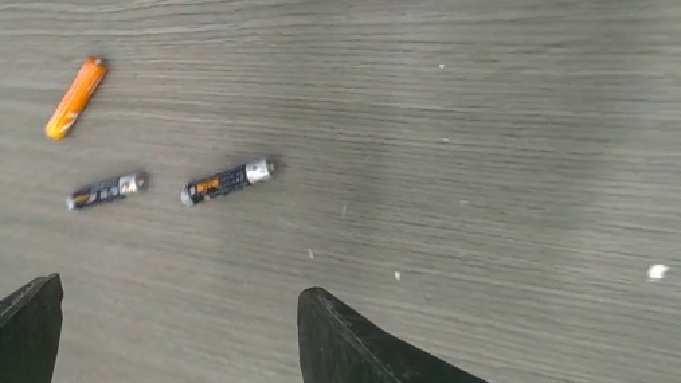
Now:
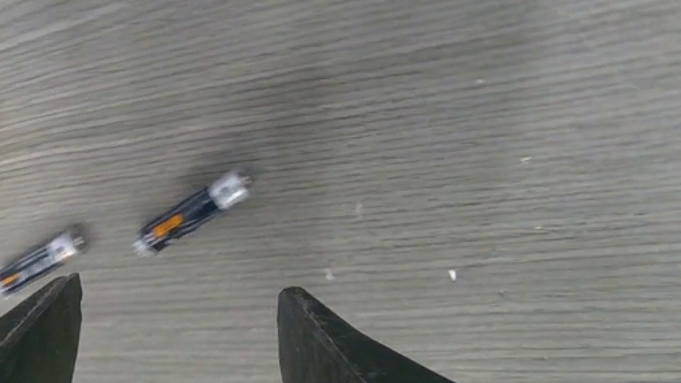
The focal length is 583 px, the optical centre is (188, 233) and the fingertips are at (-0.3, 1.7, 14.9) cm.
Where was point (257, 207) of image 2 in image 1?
[274, 191]
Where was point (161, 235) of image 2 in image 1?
[201, 191]
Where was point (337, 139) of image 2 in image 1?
[341, 155]
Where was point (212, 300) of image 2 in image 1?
[222, 253]
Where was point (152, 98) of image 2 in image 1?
[224, 95]
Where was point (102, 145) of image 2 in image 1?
[179, 119]
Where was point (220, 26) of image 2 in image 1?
[285, 58]
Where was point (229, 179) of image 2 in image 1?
[259, 162]
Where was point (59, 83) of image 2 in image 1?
[163, 68]
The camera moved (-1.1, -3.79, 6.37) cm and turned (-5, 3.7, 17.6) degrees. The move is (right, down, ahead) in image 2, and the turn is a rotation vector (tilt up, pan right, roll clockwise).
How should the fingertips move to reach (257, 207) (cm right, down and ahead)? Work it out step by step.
Same point in image 1: (274, 191)
Lens distortion: small
Corrected for the turn = (274, 191) rotated by (5, -3.7, -17.6) degrees = (213, 122)
Parallax in y = 122 - 207 = -85 px
Pixels from centre = 122 - 233 = -111 px
Depth = (focal length * move down - pixels from centre * move ahead) / parallax = (583 * (-3.79) - (-111) * 6.37) / (-85) = (-2209.57 - (-707.07)) / (-85) = -1502.5 / (-85) = 17.7 cm
Right of the camera = (x - centre x) * depth / focal length = (257 - 188) * 17.7 / 583 = 2.1 cm
Down from the camera = (y - centre y) * depth / focal length = (207 - 233) * 17.7 / 583 = -0.8 cm
From the fingertips = (right, down, depth) - fingertips = (2.1, -0.8, 17.7) - (-0.3, 1.7, 14.9) = (2.4, -2.5, 2.8) cm
Between the fingers? no
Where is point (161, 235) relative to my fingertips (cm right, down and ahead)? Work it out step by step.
Same point in image 1: (201, 191)
Lens distortion: small
Corrected for the turn = (201, 191) rotated by (5, -3.7, -17.6) degrees = (143, 144)
Parallax in y = 144 - 235 = -91 px
Pixels from centre = 144 - 233 = -89 px
Depth = (focal length * move down - pixels from centre * move ahead) / parallax = (583 * (-3.79) - (-89) * 6.37) / (-91) = (-2209.57 - (-566.93)) / (-91) = -1642.64 / (-91) = 18.1 cm
Right of the camera = (x - centre x) * depth / focal length = (161 - 188) * 18.1 / 583 = -0.8 cm
Down from the camera = (y - centre y) * depth / focal length = (235 - 233) * 18.1 / 583 = 0.1 cm
From the fingertips = (right, down, depth) - fingertips = (-0.8, 0.1, 18.1) - (-0.3, 1.7, 14.9) = (-0.5, -1.6, 3.2) cm
Between the fingers? no
